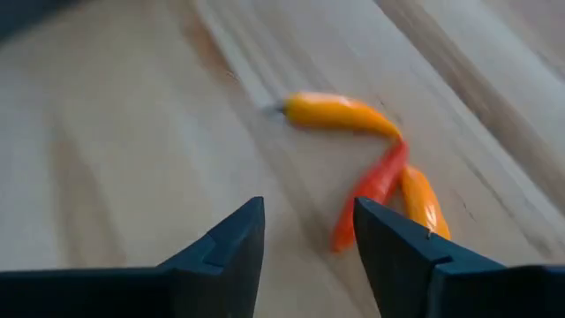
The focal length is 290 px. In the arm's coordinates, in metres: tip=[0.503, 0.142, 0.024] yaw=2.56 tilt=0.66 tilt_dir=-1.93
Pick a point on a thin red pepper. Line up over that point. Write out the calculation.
Thin red pepper: pixel (371, 190)
Spot straight below the gripper: (320, 214)
Offset right in the image ≈ 0.023 m
Offset up in the image ≈ 0.009 m
Image right, in the arm's axes = (cos(yaw), sin(yaw)) = (cos(2.56), sin(2.56)) = (-0.836, 0.549)
Image up, in the arm's axes = (-sin(yaw), cos(yaw)) = (-0.549, -0.836)
Move = offset right × image right + offset up × image up = 0.023 × (-0.836, 0.549) + 0.009 × (-0.549, -0.836) = (-0.024, 0.005) m
Goal = tip + move = (0.503, 0.142) + (-0.024, 0.005) = (0.479, 0.147) m
Distance to move = √((-0.024)² + 0.005²) = 0.025 m
Lined up to begin with (within 0.02 m)? 0.025 ≥ 0.02, so no
